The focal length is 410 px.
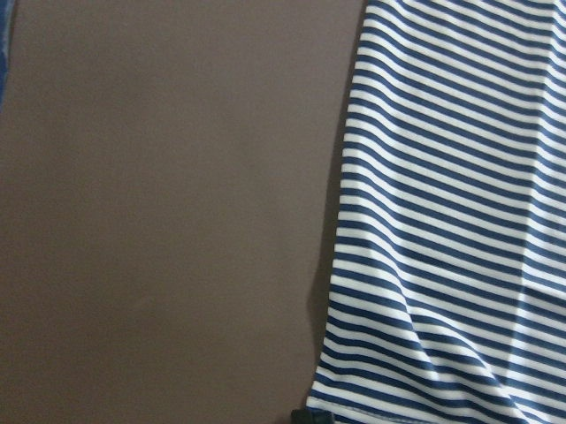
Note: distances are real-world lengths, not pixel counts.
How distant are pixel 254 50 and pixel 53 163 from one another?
90 mm

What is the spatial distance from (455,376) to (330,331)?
53mm

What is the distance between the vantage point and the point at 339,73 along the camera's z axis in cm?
17.3

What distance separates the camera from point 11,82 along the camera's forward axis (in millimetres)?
157

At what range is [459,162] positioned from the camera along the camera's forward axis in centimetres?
17.6

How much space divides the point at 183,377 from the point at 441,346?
101 mm

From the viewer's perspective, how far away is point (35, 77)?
15.8 cm

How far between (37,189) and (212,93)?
2.99 inches

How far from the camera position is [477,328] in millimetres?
168

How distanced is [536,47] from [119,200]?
7.64 inches

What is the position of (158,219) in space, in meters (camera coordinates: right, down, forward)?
(-0.048, 0.002, 0.158)

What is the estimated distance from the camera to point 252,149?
165 mm

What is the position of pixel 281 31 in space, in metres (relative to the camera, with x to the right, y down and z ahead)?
(-0.001, -0.076, 0.171)

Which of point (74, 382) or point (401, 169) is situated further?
point (401, 169)

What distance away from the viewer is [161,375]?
152 mm

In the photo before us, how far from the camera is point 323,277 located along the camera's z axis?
163mm

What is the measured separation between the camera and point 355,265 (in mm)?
162

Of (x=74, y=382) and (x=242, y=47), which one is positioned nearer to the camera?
(x=74, y=382)

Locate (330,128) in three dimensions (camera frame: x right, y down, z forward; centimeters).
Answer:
(1.9, -3.5, 17.0)

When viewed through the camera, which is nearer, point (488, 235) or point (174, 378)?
point (174, 378)

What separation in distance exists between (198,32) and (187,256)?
9.1 centimetres
